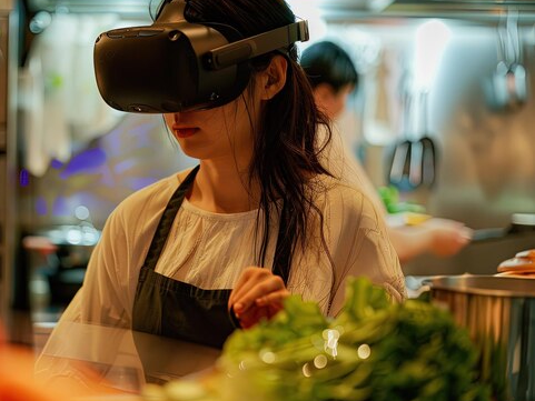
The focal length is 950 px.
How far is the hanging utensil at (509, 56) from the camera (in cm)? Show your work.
Opposite edges: (509, 8), (509, 108)
Actual span: about 38.4 cm
Span in the image = 108 - 8 = 100 px
Depth = focal length * actual span / span in the image = 950 * 38.4 / 100 = 364.8 cm
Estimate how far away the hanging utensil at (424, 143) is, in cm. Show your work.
Opposite edges: (424, 91), (421, 187)
Actual span: about 36.8 cm
Span in the image = sqrt((424 - 421)^2 + (187 - 91)^2) = 96 px
Depth = focal length * actual span / span in the image = 950 * 36.8 / 96 = 364.2 cm
